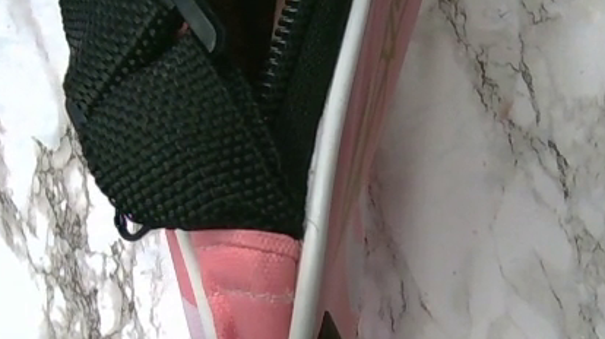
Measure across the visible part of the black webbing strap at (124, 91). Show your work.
True size ≈ 2.1 cm
Opposite edges: (71, 115), (218, 51)
Size in the image = √((218 - 71)² + (115 - 51)²) = 160 px
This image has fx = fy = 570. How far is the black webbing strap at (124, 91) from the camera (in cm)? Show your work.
Depth = focal length × true size / size in the image = 570 × 2.1 / 160 = 7.5 cm
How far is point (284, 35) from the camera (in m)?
0.077
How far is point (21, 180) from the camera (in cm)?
43.0
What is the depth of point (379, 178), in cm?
32.3
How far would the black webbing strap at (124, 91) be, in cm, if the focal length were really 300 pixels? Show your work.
Depth = focal length × true size / size in the image = 300 × 2.1 / 160 = 3.9 cm
